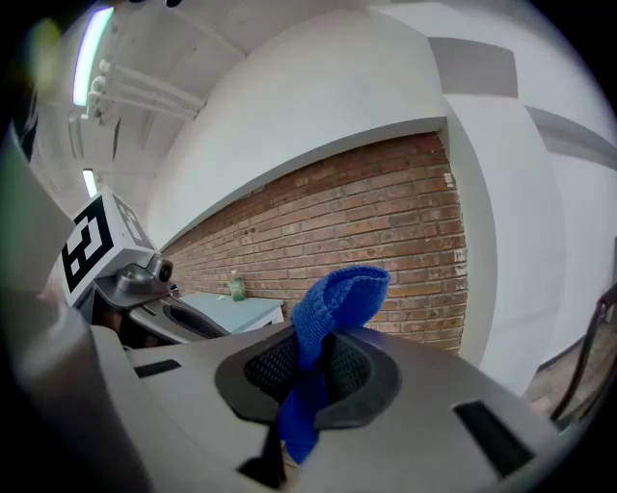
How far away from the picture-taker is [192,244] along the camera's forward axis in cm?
136.5

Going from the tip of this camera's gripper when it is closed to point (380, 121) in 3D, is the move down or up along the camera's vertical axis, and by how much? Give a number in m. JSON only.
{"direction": "up", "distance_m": 0.513}

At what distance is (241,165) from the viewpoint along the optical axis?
0.711 meters

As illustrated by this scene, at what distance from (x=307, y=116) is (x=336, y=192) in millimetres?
382

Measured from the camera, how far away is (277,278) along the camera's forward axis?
32.92 inches

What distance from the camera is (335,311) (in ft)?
0.287

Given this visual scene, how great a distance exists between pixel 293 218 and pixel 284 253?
0.203 metres

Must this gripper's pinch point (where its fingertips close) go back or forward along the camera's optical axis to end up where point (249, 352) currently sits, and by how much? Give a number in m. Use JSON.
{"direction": "back", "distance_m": 0.050}

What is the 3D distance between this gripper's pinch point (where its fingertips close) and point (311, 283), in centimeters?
64.6

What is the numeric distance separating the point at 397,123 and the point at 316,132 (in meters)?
0.319

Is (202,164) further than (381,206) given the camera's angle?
Yes

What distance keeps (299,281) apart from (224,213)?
813 mm

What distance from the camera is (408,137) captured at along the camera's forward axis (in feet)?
1.584

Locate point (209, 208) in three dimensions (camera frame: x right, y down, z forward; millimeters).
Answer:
(-728, -275, 901)

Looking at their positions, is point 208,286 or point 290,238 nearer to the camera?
point 290,238

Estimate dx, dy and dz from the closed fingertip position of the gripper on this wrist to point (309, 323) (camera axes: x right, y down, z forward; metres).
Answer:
(0.006, -0.006, -0.023)

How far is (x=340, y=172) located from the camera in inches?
24.71

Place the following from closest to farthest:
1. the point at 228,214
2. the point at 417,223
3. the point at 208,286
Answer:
the point at 417,223 → the point at 228,214 → the point at 208,286

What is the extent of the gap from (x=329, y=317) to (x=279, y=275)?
0.784 metres

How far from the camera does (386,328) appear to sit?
58.3 centimetres

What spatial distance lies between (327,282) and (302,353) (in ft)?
0.173

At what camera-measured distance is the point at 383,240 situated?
57.5 cm

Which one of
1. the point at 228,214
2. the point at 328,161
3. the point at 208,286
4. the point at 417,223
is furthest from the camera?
the point at 208,286

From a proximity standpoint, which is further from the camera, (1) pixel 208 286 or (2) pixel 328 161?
(1) pixel 208 286

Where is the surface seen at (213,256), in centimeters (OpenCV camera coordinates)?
(-87.1, 8.9, 115.3)

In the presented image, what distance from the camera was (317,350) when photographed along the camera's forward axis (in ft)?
0.280

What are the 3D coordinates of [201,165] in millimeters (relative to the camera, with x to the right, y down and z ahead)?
(-898, -673, 936)
